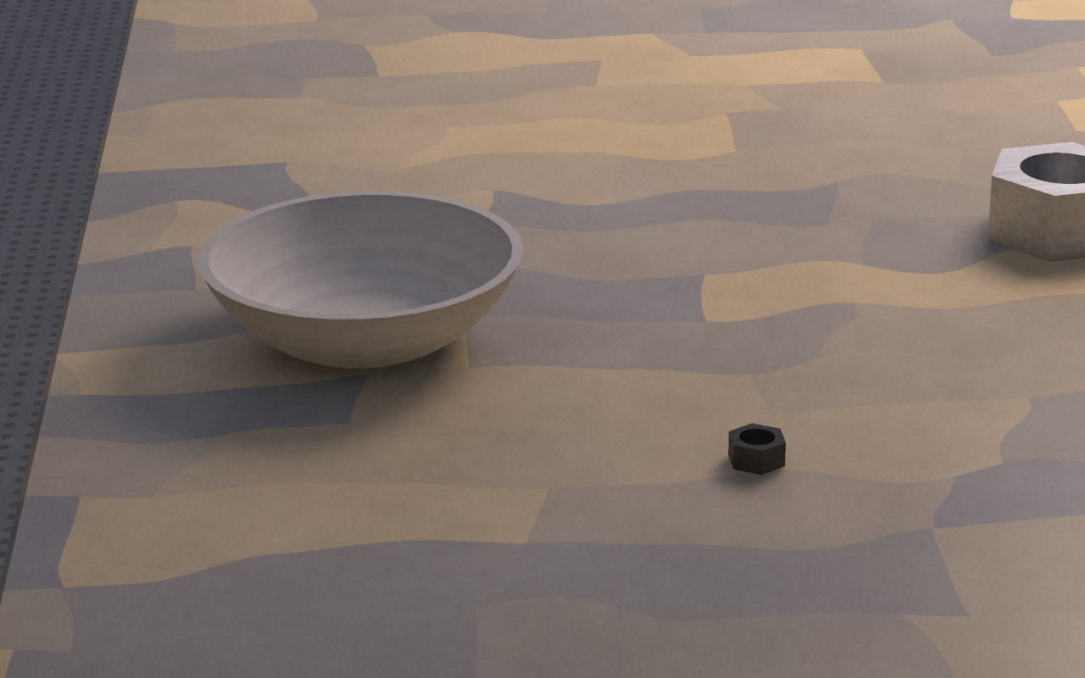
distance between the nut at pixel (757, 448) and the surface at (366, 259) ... 15 centimeters
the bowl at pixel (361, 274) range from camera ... 73 centimeters
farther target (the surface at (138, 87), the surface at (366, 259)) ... the surface at (138, 87)
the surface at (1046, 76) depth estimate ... 89 centimeters
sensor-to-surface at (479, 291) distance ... 67 centimeters
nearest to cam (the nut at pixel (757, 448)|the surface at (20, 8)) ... the nut at pixel (757, 448)
